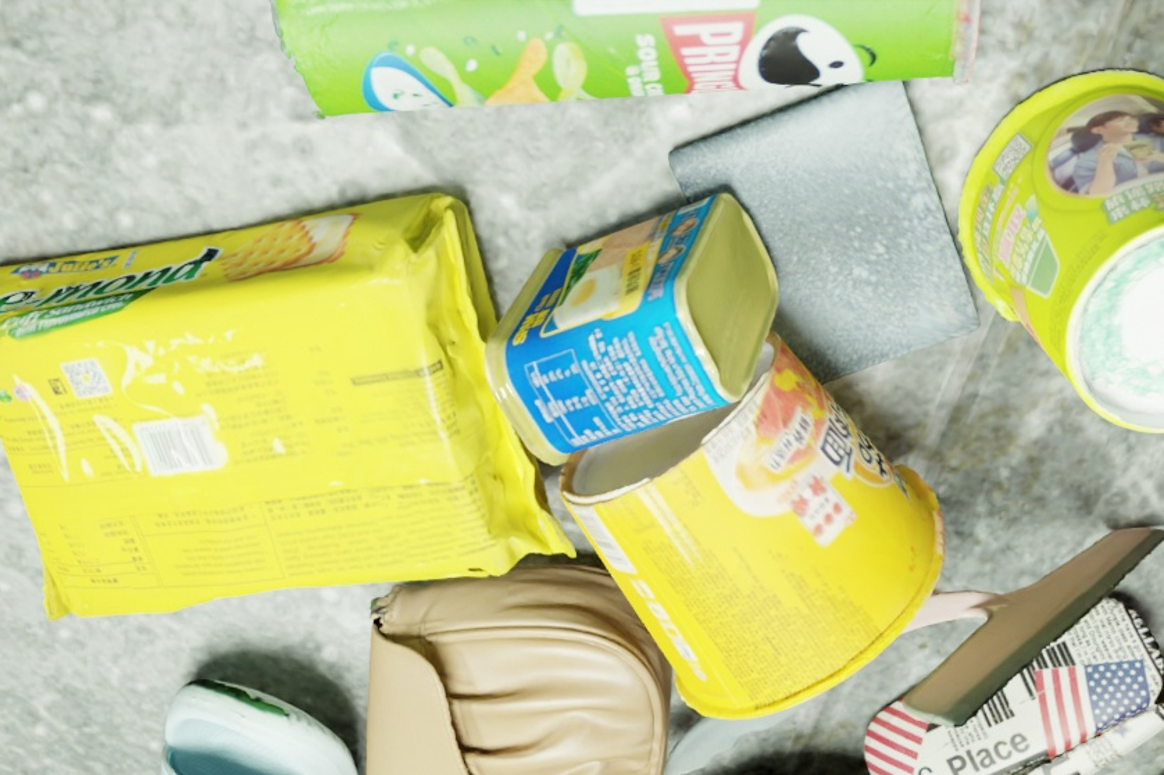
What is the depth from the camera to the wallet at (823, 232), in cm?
52.6
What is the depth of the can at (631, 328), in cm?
48.8
